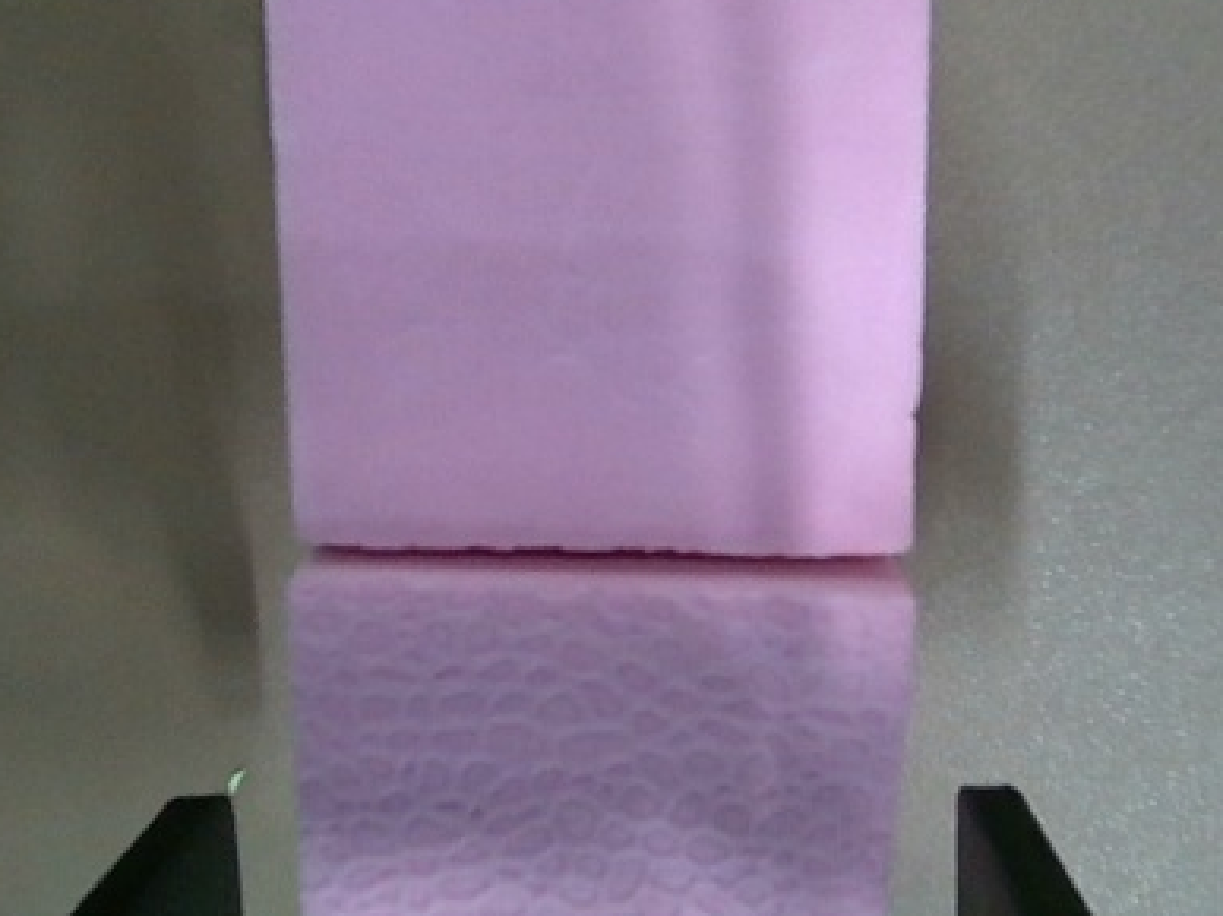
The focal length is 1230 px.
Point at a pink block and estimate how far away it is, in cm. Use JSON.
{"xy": [598, 121], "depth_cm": 10.9}
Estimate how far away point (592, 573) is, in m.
0.116
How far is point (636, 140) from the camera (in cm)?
10.9
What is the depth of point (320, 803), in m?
0.120
